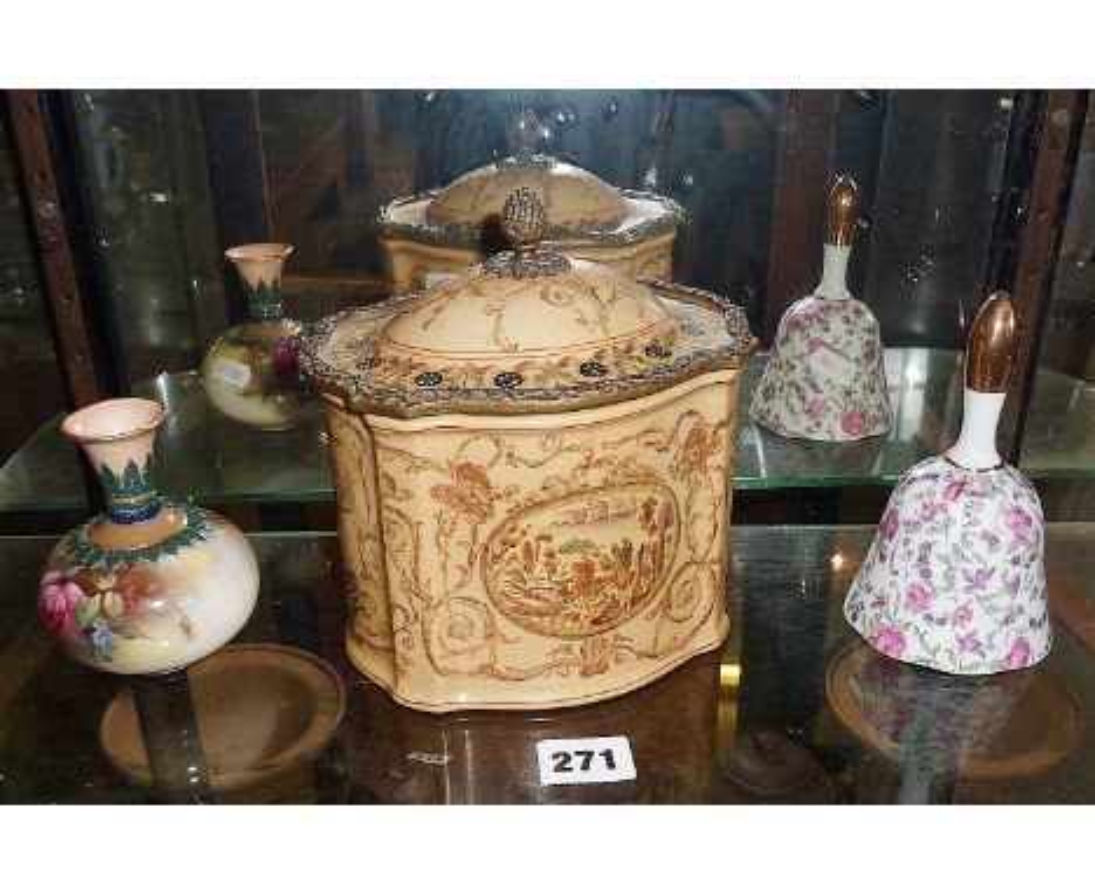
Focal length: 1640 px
* **object length the biscuit jar lid at (522,333):** 6.7 in
* **the brown bell handle at (993,345) size along longest axis:** 1.5 in
* **the brown bell handle at (993,345) - width:** 0.8 in
* **the small vase with flared rim at (143,560) grasp width:** 3.2 in
* **estimated width of the ceramic biscuit jar at (532,476):** 7.8 in
